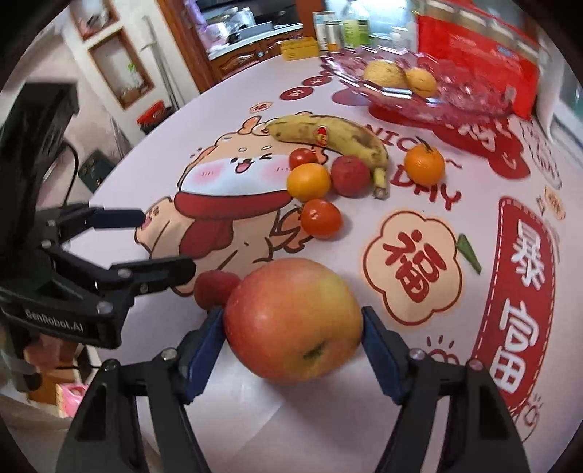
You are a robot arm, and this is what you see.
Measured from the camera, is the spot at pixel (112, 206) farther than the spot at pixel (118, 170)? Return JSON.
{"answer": false}

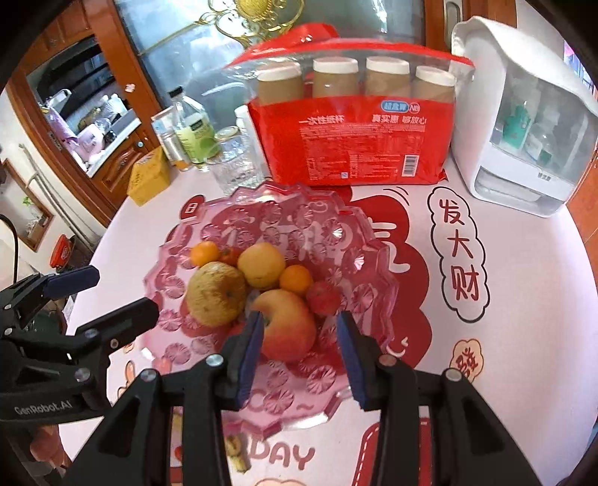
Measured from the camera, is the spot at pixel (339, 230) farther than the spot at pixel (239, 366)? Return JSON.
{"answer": true}

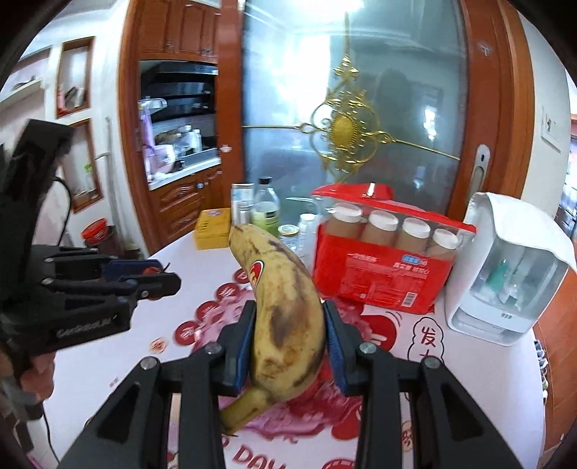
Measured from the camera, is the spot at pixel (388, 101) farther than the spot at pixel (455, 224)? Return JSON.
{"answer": true}

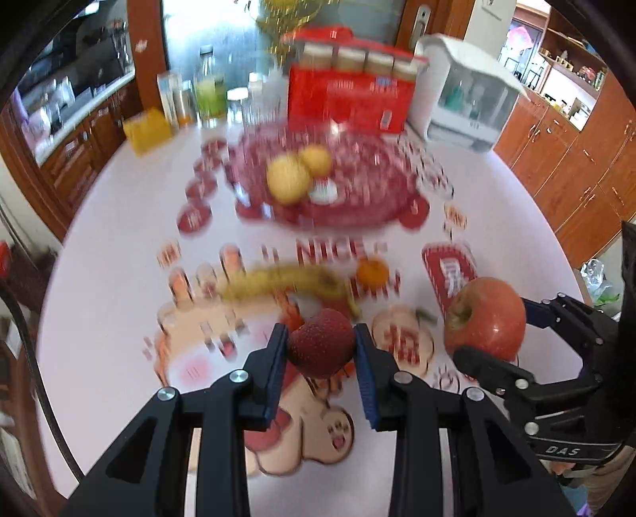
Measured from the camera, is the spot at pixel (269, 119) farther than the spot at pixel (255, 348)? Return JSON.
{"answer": true}

